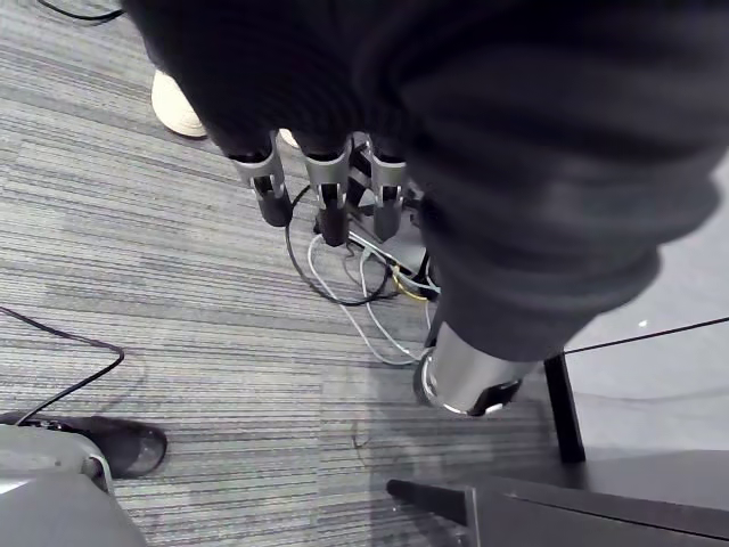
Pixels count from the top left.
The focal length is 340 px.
Tell which is farther away: pixel (x=336, y=164) or pixel (x=43, y=140). Tell me briefly.
Answer: Between pixel (x=336, y=164) and pixel (x=43, y=140), the greater distance from the camera belongs to pixel (x=43, y=140).
Depth of pixel (x=316, y=154) from the viewer? Answer in mm. Tell me briefly.
Answer: Pixel (x=316, y=154) is at a depth of 111 millimeters.
Roughly how far is pixel (x=92, y=276) from pixel (x=260, y=187) in the actual scene? Answer in mm. Tell me briefly.
Answer: A string stretched from pixel (x=92, y=276) to pixel (x=260, y=187) would measure 540 millimeters.
